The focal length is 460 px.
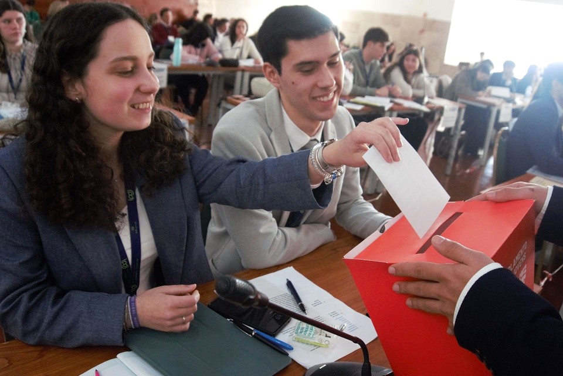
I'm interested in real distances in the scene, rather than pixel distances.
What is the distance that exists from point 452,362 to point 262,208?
662 mm

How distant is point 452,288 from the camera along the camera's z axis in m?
0.75

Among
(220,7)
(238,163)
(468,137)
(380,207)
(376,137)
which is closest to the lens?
(376,137)

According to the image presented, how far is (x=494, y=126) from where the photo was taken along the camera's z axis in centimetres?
735

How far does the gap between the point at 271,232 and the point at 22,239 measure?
678 mm

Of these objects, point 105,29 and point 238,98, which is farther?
point 238,98

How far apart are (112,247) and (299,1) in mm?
12169

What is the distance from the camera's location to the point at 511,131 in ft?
10.6

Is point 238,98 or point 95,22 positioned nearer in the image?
point 95,22

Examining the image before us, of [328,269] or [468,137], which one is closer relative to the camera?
[328,269]

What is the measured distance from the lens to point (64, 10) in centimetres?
109

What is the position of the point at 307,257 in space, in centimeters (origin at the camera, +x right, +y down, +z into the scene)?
(8, 22, 145)

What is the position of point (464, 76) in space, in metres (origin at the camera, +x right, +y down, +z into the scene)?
(2.72, -1.65, 6.80)

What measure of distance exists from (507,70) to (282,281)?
807 cm

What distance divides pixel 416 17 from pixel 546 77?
7.88 metres

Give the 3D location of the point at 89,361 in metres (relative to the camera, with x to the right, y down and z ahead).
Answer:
(-0.40, 0.36, 0.94)

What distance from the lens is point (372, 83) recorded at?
240 inches

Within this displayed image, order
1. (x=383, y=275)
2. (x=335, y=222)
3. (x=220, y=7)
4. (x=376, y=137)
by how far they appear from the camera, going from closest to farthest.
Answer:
1. (x=383, y=275)
2. (x=376, y=137)
3. (x=335, y=222)
4. (x=220, y=7)

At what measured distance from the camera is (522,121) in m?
3.27

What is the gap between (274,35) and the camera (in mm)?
1629

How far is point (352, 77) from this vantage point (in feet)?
18.1

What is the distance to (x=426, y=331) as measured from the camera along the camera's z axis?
2.64 ft

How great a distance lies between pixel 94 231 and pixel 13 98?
2842mm
